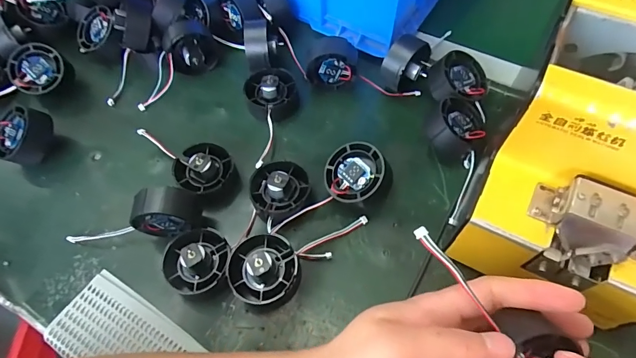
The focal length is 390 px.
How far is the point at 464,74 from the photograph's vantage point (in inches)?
14.65

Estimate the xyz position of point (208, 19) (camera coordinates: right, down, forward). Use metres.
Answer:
(-0.121, -0.175, 0.426)

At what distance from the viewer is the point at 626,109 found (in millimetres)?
203

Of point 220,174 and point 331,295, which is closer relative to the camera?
point 331,295

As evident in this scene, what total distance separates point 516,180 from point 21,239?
400mm

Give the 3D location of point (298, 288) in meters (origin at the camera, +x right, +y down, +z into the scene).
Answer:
(-0.016, 0.086, 0.306)

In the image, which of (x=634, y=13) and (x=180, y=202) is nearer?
(x=634, y=13)

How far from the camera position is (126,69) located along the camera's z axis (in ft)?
1.398

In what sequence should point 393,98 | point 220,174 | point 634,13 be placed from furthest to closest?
point 393,98
point 220,174
point 634,13

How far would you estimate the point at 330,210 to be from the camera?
0.341m

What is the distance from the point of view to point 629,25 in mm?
241

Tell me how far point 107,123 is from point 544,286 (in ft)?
1.278

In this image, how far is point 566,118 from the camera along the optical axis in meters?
0.217

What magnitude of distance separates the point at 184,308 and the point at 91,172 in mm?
174

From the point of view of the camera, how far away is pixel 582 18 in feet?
0.818

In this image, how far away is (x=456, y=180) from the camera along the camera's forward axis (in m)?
0.350

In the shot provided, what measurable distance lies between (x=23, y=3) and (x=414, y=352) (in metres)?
0.548

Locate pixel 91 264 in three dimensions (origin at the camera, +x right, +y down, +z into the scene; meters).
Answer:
(-0.190, 0.072, 0.325)

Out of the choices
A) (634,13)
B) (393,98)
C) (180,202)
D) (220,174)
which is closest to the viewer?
(634,13)

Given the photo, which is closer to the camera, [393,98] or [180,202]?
[180,202]

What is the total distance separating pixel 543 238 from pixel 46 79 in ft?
1.590

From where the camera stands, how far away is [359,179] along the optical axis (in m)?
0.321

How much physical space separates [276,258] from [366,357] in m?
0.131
